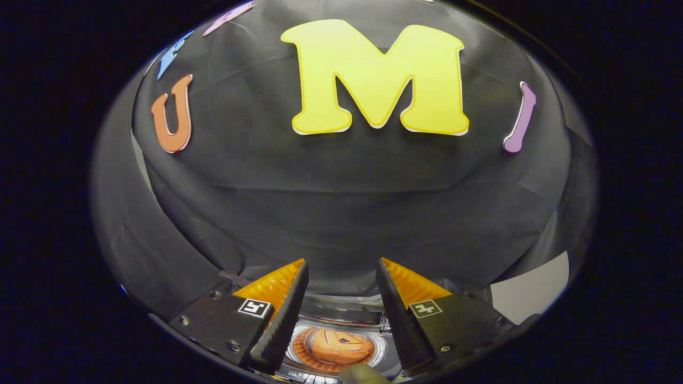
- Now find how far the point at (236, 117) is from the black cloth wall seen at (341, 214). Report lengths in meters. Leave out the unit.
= 0.419
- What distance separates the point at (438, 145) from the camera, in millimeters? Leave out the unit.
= 334
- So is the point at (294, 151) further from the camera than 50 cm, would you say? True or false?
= false
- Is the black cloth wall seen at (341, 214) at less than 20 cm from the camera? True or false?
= false
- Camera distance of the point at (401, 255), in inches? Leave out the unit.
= 25.6
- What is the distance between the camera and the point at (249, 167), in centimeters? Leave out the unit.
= 40.6
